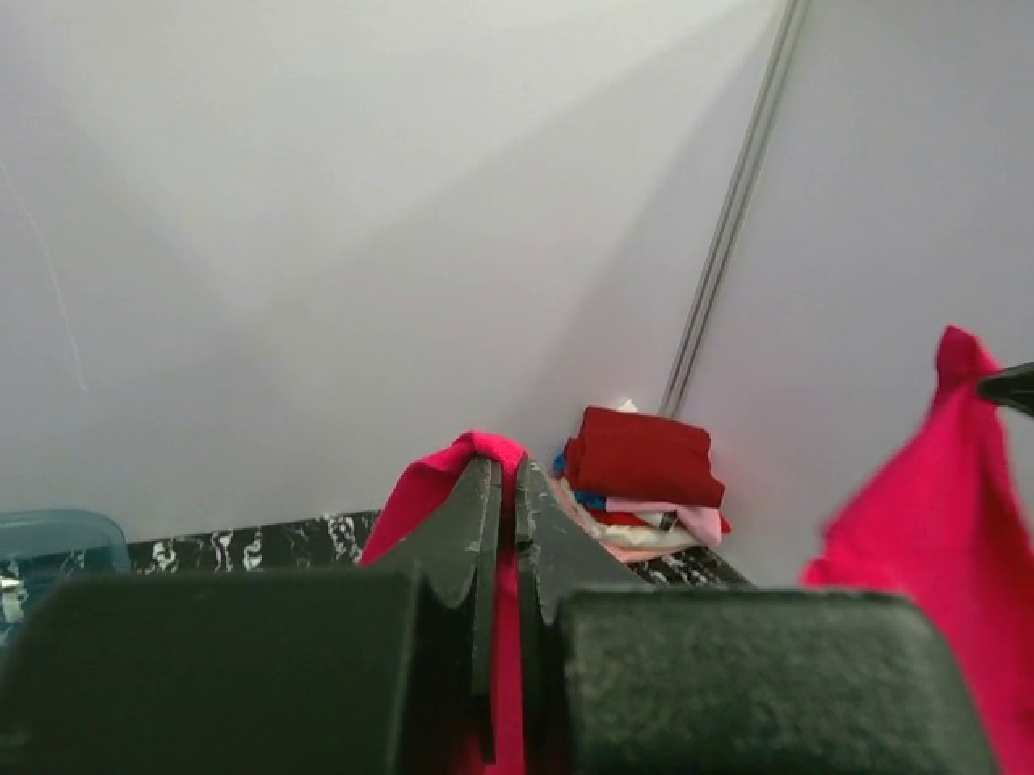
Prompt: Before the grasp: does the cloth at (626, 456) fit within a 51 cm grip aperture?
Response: yes

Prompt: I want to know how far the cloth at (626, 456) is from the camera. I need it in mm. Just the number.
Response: 1001

